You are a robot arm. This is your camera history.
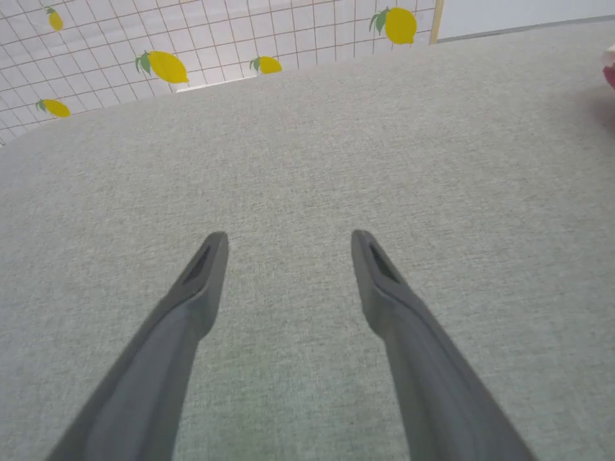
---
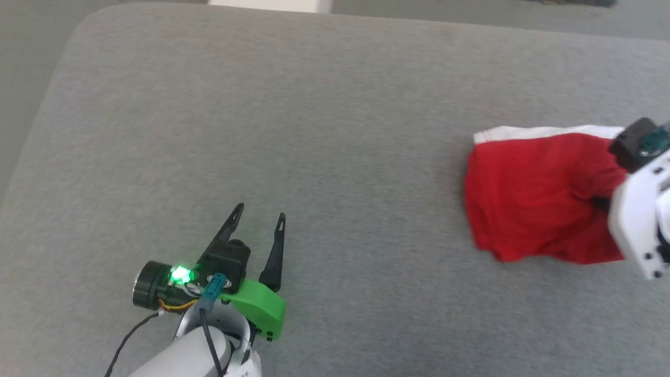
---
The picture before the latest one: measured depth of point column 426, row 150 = 21.5 centimetres
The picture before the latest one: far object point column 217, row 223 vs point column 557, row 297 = Point column 217, row 223
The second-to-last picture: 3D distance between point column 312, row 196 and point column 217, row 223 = 6.2 centimetres
